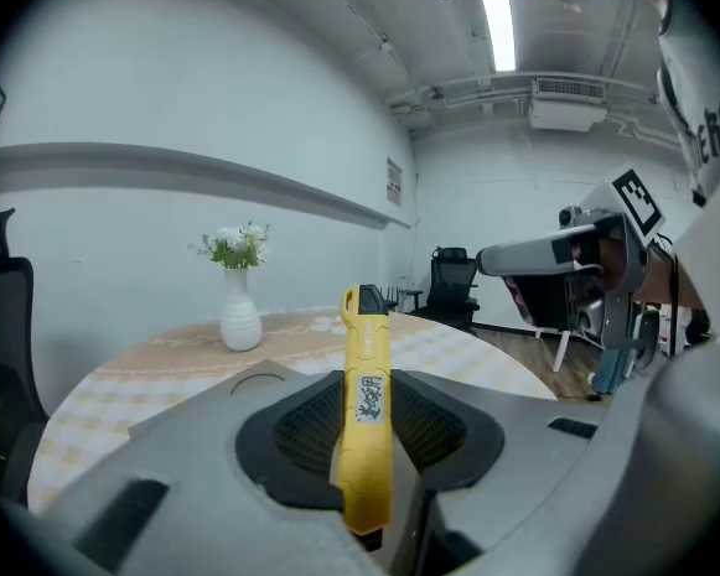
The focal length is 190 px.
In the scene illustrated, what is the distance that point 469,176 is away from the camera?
83.29 inches

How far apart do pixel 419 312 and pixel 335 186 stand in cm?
138.1

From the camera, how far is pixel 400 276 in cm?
259.1

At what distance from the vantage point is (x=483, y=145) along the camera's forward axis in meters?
1.899

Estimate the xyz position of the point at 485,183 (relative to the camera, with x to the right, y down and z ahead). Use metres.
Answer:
(1.678, -1.388, 2.010)

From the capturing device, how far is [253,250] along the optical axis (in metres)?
0.384

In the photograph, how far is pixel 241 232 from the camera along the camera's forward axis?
0.357 m

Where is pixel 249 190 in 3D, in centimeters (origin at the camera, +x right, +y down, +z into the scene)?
(-69.6, -60.9, 99.3)

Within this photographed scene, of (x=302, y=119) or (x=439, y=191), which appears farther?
(x=439, y=191)

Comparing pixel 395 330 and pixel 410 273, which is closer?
pixel 395 330

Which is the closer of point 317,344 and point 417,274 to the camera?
point 317,344

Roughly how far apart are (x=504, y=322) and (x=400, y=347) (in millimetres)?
2383

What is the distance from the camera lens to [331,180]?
133.2cm

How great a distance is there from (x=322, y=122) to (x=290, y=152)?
460mm

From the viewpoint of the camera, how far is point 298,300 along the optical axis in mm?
1423

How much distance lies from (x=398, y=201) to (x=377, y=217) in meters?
0.419

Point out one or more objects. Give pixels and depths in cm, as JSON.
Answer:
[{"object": "knife", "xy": [367, 400], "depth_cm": 9.8}]

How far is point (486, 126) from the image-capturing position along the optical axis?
1.804 meters
